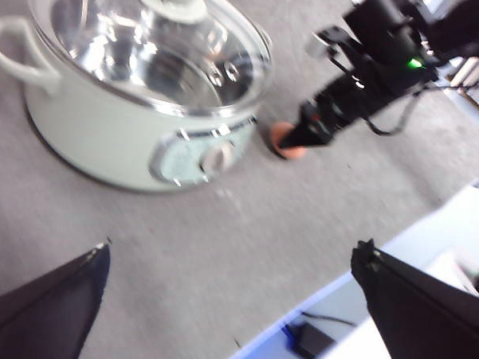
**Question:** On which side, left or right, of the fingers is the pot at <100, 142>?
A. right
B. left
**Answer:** B. left

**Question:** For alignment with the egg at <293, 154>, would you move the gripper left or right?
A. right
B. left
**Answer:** A. right

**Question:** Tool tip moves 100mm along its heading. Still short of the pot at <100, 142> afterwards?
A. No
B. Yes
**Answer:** B. Yes

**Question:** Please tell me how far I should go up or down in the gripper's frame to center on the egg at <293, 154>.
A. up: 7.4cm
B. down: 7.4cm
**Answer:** B. down: 7.4cm

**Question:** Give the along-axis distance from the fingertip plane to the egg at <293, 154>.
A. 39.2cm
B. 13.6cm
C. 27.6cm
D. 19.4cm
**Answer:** A. 39.2cm

